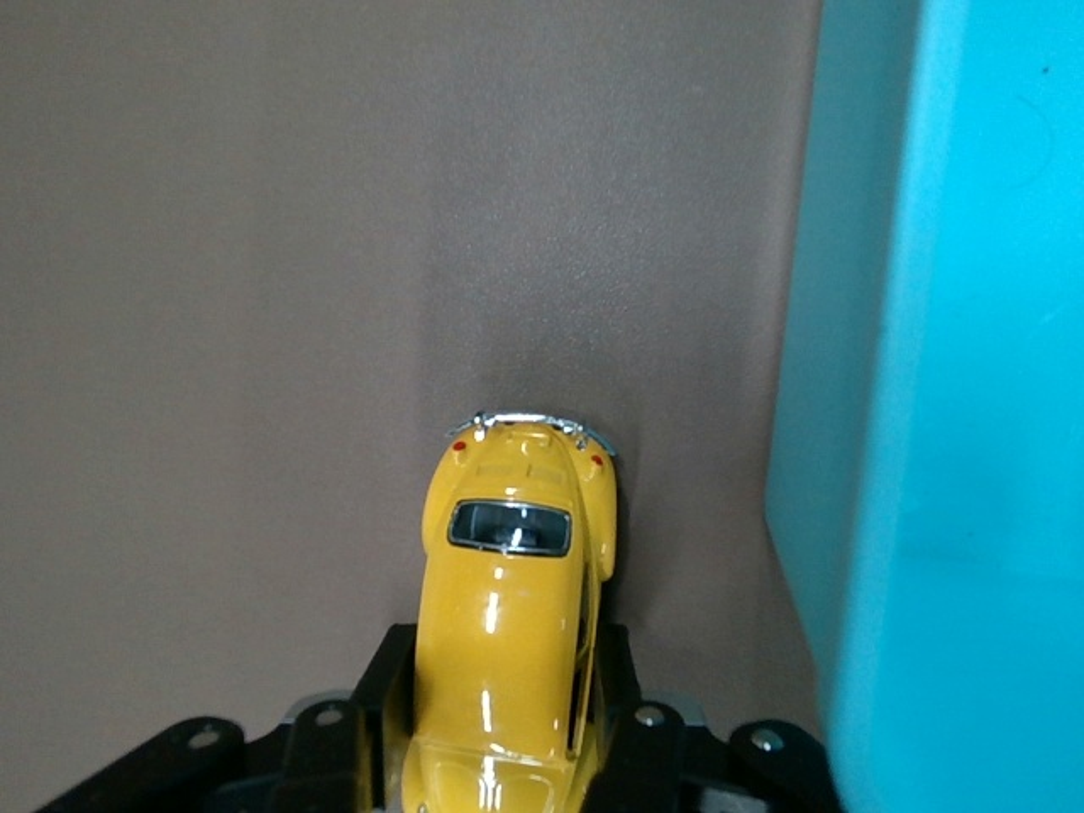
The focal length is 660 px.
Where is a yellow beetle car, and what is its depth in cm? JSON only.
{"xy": [520, 503], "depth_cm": 13.9}
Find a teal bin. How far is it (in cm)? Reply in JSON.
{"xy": [927, 473], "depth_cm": 15.0}
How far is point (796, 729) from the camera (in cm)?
10.9
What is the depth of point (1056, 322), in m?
0.145
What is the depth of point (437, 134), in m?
0.167
